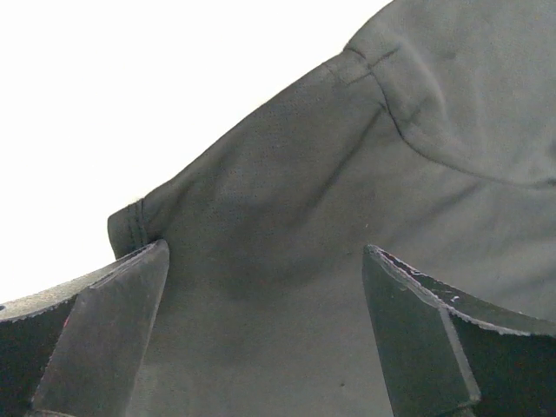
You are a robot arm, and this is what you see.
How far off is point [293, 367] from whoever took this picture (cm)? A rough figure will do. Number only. 19
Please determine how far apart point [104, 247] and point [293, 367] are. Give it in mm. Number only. 119
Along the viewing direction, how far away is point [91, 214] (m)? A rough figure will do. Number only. 0.14
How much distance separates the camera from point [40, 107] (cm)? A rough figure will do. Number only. 13
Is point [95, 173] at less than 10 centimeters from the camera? No.
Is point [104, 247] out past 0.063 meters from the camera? Yes.
